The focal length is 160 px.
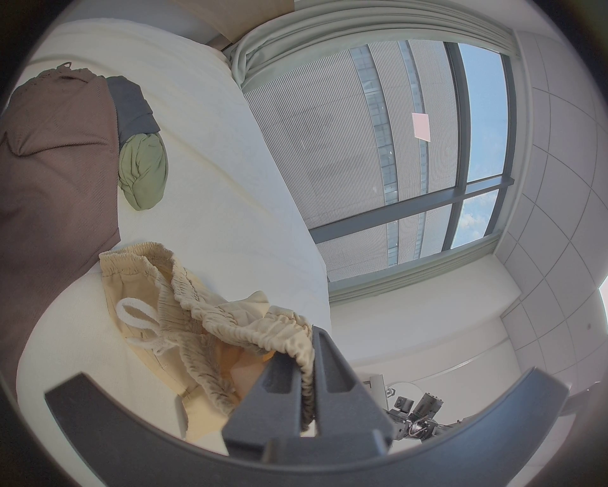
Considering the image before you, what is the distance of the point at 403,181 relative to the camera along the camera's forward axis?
1.269 meters

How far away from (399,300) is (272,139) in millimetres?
2249

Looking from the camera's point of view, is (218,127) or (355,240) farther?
(355,240)

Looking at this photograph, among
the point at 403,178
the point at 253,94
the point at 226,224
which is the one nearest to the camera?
the point at 226,224

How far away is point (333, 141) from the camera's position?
1.069m

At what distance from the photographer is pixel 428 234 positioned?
1580mm

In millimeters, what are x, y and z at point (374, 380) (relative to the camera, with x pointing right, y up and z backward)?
(901, -1747, -1623)

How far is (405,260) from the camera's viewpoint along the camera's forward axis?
1823 mm

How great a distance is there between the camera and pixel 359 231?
1.488 m

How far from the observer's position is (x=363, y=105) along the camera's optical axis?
34.62 inches

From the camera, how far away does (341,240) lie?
5.211 ft

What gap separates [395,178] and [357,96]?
742 mm

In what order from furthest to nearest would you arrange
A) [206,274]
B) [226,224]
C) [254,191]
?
[254,191] > [226,224] > [206,274]

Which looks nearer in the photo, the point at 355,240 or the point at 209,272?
the point at 209,272

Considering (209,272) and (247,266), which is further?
(247,266)

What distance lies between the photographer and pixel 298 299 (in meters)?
0.730

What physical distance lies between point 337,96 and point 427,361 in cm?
304.7

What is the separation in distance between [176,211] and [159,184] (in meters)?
0.065

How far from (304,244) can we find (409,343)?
5.784ft

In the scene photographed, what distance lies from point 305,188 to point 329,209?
30.1 cm

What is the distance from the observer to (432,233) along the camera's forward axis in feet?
5.161

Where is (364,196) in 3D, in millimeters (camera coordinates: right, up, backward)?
(540, 422, -1386)

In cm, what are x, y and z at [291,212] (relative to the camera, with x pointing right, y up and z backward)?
(-7.6, 20.1, -104.7)
